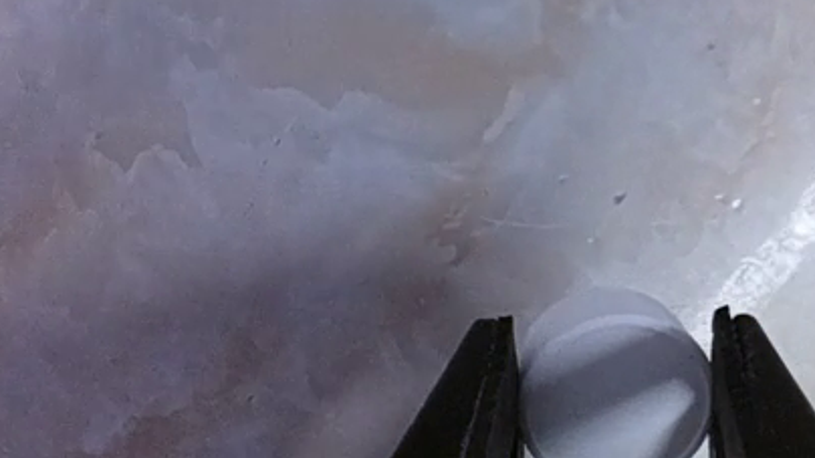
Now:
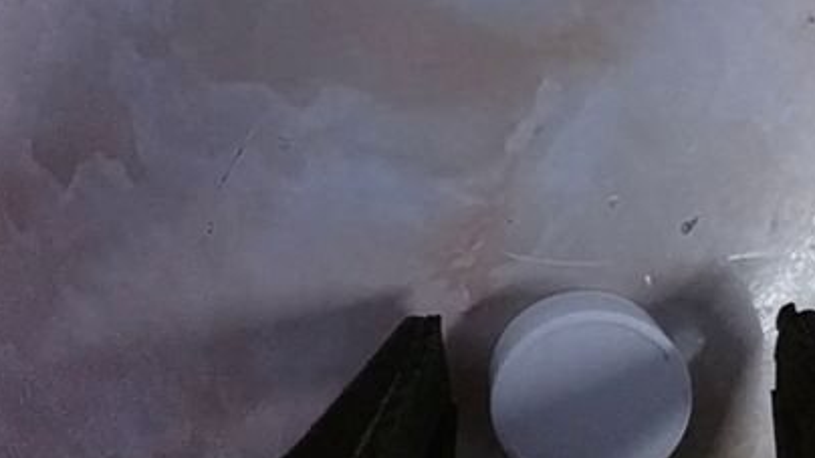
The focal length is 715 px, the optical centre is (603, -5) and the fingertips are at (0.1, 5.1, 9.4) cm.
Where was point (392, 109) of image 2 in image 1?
[398, 110]
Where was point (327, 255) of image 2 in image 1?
[346, 220]
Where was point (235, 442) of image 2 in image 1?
[265, 379]
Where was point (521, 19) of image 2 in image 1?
[495, 43]
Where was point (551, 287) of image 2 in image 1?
[518, 244]
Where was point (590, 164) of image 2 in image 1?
[545, 152]
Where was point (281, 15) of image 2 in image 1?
[312, 37]
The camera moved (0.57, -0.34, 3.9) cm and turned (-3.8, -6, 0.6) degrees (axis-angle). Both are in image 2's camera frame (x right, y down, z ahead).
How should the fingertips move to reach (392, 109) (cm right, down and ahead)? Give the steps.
Match in image 1: (398, 110)
Lens distortion: small
Corrected for the turn = (398, 110) rotated by (3.8, 6, -0.6) degrees = (479, 61)
Disparity in x = 479 − 392 = 87 px
Pixels from centre = 479 − 603 = -124 px
Depth = (focal length × move right − pixels from centre × move ahead) / disparity = (715 × 0.57 − (-124) × 3.9) / 87 = (407.55 − (-483.6)) / 87 = 891.15 / 87 = 10.2 cm
Right of the camera ≈ -3.2 cm
Down from the camera ≈ 1.7 cm
Offset = (right, down, depth) − fingertips = (-3.2, 1.7, 10.2) − (0.1, 5.1, 9.4) = (-3.3, -3.4, 0.8) cm
Would closing now pinch that exact spot? no
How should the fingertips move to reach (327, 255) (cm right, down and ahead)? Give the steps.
Match in image 1: (346, 220)
Lens distortion: significant, but it mostly cancels in the depth
Corrected for the turn = (346, 220) rotated by (3.8, 6, -0.6) degrees = (434, 165)
Disparity in x = 434 − 327 = 107 px
Pixels from centre = 434 − 603 = -169 px
Depth = (focal length × move right − pixels from centre × move ahead) / disparity = (715 × 0.57 − (-169) × 3.9) / 107 = (407.55 − (-659.1)) / 107 = 1066.65 / 107 = 10.0 cm
Right of the camera ≈ -4.3 cm
Down from the camera ≈ 4.0 cm
Offset = (right, down, depth) − fingertips = (-4.3, 4.0, 10.0) − (0.1, 5.1, 9.4) = (-4.4, -1.1, 0.6) cm
Would closing now pinch that exact spot? maybe
